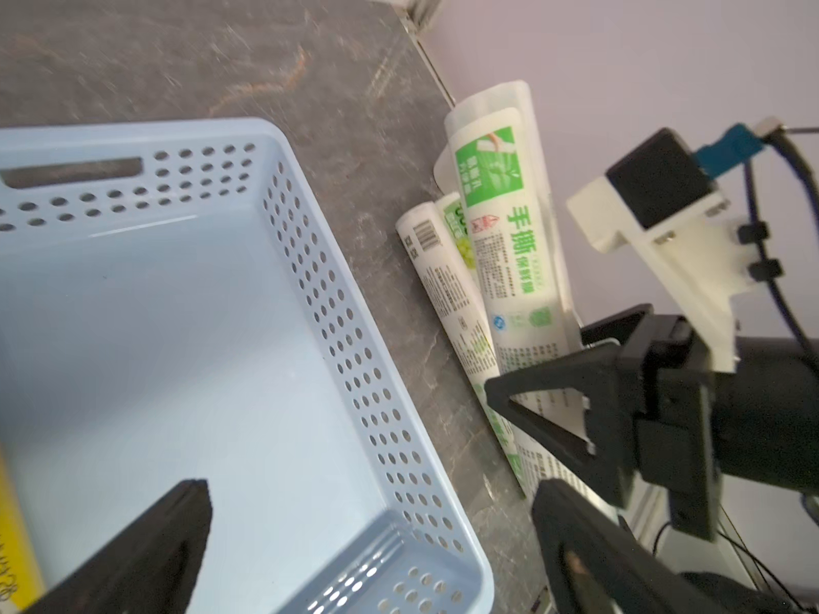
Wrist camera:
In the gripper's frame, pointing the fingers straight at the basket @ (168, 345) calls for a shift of 0.141 m to the left and 0.050 m down.
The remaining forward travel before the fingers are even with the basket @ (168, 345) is 0.146 m.
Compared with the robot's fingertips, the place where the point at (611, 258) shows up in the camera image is higher.
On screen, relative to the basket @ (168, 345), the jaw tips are lower.
